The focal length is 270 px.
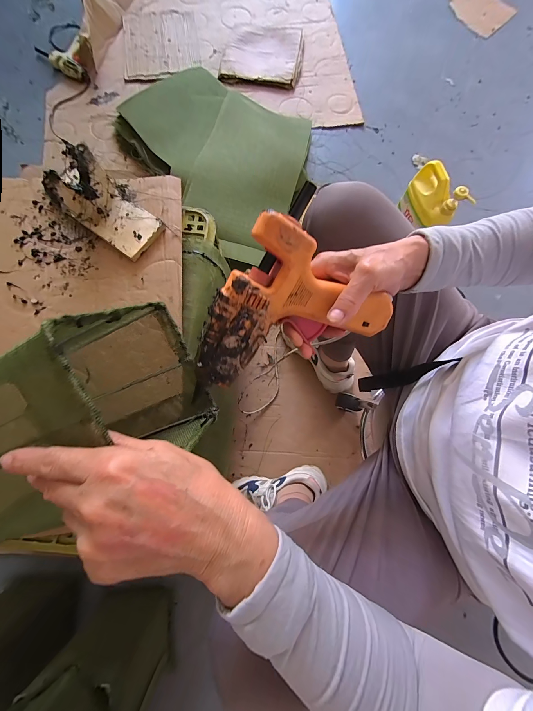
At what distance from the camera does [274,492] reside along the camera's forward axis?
0.582m

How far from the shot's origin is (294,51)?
0.989 metres

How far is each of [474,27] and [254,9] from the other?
2.810 ft

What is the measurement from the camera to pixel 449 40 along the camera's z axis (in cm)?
104.7

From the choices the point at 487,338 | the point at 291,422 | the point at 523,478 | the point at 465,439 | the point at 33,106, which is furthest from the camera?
the point at 33,106

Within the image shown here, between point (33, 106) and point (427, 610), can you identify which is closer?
point (427, 610)

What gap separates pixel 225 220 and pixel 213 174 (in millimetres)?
135

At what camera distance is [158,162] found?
0.816 meters

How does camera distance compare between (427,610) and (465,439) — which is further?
(427,610)

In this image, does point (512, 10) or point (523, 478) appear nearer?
point (523, 478)

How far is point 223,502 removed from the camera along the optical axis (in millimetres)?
177

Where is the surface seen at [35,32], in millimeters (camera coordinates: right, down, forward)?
(-847, -1187, 1009)

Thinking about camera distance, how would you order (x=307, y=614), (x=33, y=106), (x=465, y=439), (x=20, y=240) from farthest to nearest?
(x=33, y=106) → (x=20, y=240) → (x=465, y=439) → (x=307, y=614)

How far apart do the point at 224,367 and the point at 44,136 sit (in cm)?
121.3

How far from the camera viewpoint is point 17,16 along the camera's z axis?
101.3cm

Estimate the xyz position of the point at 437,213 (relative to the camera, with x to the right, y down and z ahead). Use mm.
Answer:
(414, -343, 664)

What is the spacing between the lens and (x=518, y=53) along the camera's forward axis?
103.7 centimetres

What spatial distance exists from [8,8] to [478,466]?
1.956m

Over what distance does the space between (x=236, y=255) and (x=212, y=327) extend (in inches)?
23.00

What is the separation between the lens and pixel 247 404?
730 millimetres

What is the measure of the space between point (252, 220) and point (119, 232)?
423 mm

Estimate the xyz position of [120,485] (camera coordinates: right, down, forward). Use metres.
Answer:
(-0.080, 0.071, 0.150)

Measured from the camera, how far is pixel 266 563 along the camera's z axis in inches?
6.87
